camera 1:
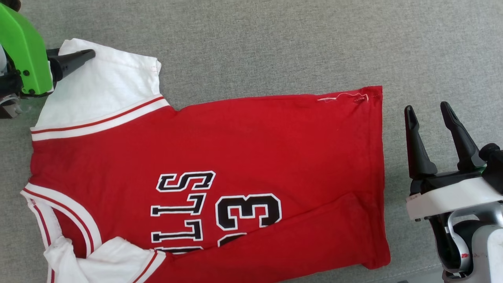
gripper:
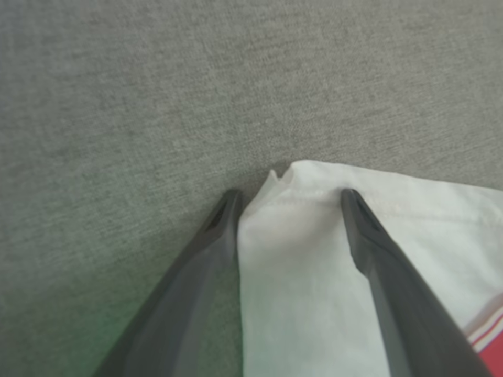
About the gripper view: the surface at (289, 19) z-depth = 95 mm
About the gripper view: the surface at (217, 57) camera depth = 93 mm
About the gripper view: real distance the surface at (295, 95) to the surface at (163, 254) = 77 mm
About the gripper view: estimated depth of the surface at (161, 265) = 98 mm
